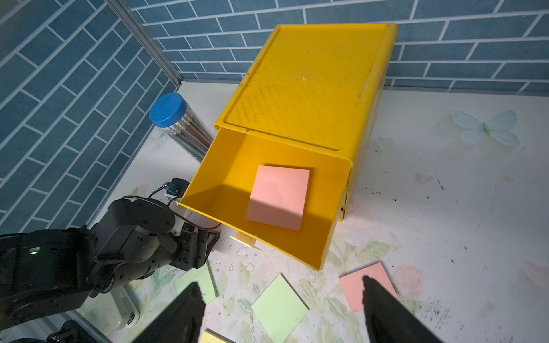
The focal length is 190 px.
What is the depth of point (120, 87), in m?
0.620
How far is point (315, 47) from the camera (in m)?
0.286
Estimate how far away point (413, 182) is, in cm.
38.6
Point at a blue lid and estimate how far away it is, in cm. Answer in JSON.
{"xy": [168, 110], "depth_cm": 34.0}
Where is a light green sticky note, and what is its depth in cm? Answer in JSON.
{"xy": [279, 307], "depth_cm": 35.1}
